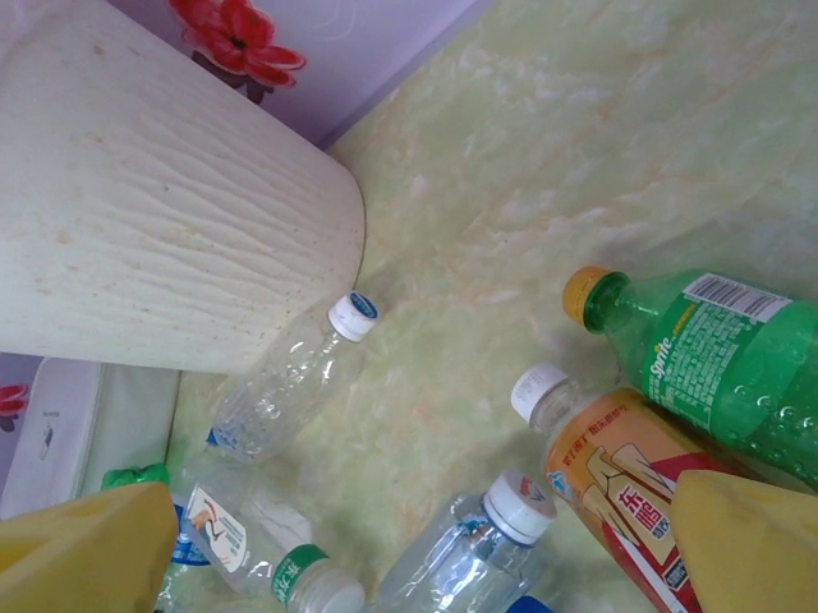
Shifting the gripper to the camera's right: is that moving closer to the reddish bottle at (626, 498)? -> yes
Moving sideways at a steady speed, the green Sprite bottle at (729, 370) would exit the picture quickest by heading which way, left or right? -> right
Which way must the camera pan, left or right, for the reddish bottle at (626, 498) to leave the frame without ever passing the middle? -> left
